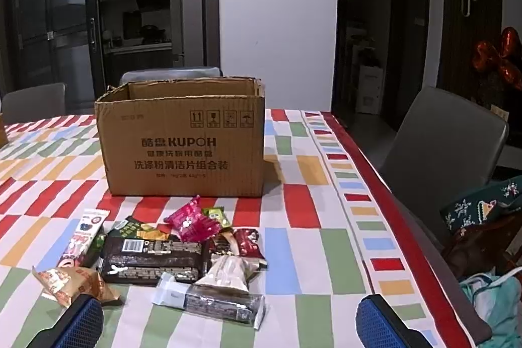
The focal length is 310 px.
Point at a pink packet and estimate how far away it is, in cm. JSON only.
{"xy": [193, 226], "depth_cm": 35.7}
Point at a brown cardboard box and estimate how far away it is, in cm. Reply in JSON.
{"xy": [175, 137], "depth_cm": 40.4}
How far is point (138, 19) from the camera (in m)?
3.28
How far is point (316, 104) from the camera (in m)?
1.57
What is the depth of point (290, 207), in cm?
43.3
